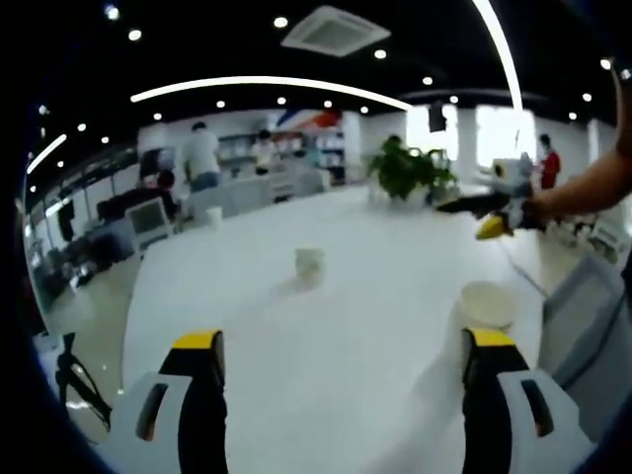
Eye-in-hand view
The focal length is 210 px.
Give the 3D distance separating the point at <193, 272> and the point at <435, 75>. I'd say 502.0 cm.
closer to camera: the point at <291, 231> or the point at <193, 272>? Should be the point at <193, 272>.
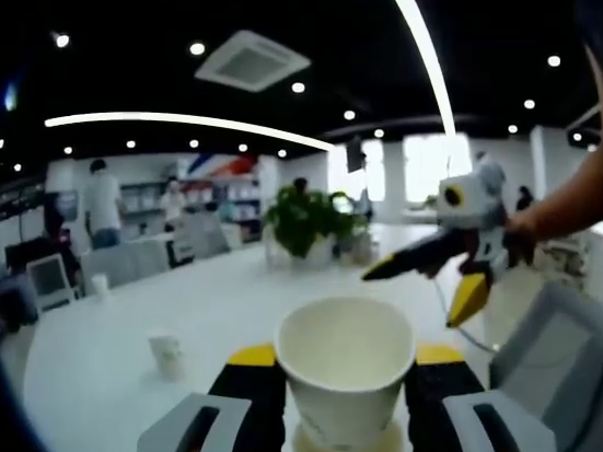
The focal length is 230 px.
Give the 3D distance separating the point at <477, 274> and the point at <216, 77>. I'd say 277.9 cm.
closer to camera: the point at <502, 252> or the point at <245, 308>? Should be the point at <502, 252>.
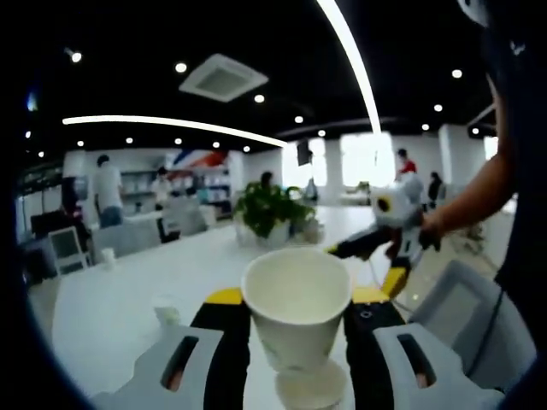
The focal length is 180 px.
Give the 3D distance separating the point at <297, 366> and the point at <381, 150>. I'd say 551.2 cm.
closer to camera: the point at <282, 270> or the point at <372, 322>? Should be the point at <372, 322>.
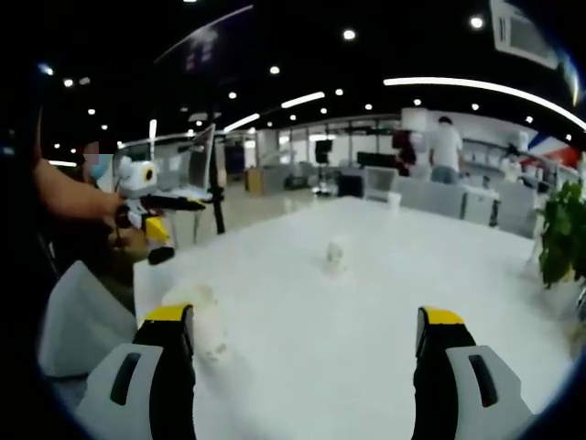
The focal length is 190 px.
Give the 3D distance separating the point at <444, 282> and the point at <382, 149>. I'd say 560.4 cm.
closer to camera: the point at <444, 282> or the point at <275, 194>? Should be the point at <444, 282>.
